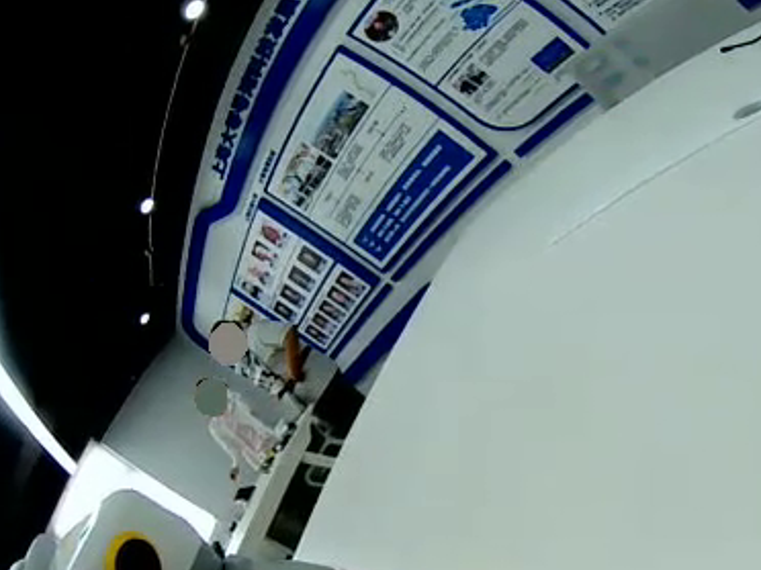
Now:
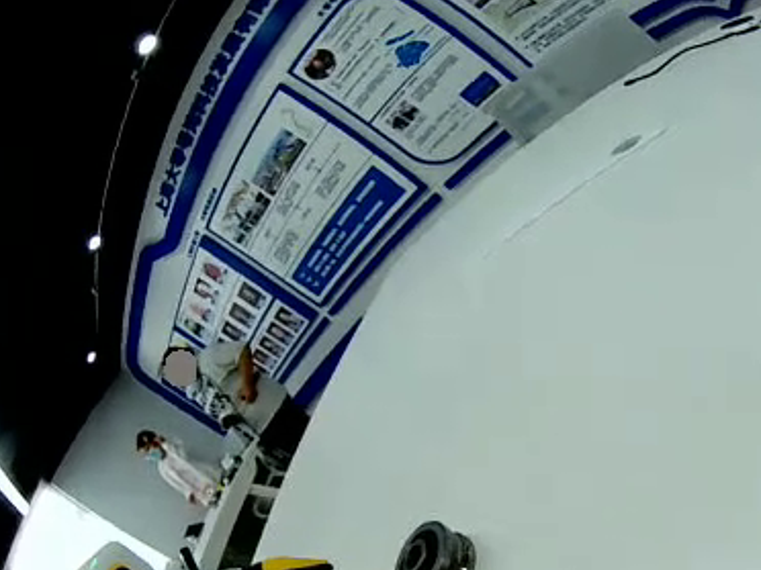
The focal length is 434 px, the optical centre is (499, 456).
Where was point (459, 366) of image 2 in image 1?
[556, 361]
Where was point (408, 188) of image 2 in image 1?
[476, 154]
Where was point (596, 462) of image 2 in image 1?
out of view
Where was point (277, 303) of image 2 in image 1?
[338, 267]
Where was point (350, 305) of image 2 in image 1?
[415, 271]
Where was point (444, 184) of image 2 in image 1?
[515, 152]
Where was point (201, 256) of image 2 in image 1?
[259, 219]
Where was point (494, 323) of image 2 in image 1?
[603, 309]
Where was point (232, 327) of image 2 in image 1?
[291, 291]
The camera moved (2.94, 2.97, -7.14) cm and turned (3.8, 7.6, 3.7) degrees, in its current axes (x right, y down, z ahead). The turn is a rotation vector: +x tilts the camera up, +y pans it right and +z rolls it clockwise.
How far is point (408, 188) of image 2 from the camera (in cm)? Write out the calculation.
Match in image 1: (476, 154)
Lens distortion: too large to triangulate
Depth ~ 195.2 cm
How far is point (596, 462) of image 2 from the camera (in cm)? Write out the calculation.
Match in image 1: out of view, so can't triangulate
Depth ~ 17.9 cm
